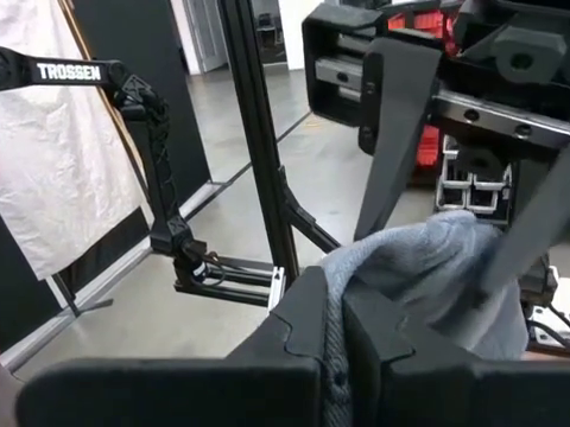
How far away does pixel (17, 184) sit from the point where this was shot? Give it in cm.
I'd say 176.8 cm.
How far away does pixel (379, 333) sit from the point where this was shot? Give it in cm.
I'd say 6.6 cm.
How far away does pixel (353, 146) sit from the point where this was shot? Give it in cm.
I'd say 360.6 cm.
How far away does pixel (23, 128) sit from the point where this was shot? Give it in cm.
I'd say 179.7 cm.
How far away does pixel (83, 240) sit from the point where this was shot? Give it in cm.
I'd say 207.8 cm.
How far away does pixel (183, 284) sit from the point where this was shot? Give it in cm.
I'd say 82.6 cm.
